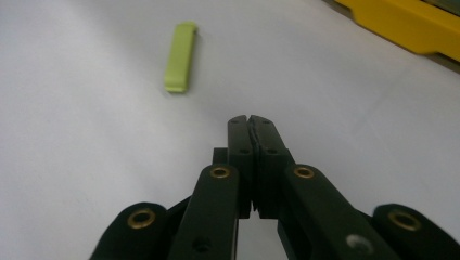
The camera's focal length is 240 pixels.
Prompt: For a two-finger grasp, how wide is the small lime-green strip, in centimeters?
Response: 1.4 cm

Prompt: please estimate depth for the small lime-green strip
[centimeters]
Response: 15.0 cm

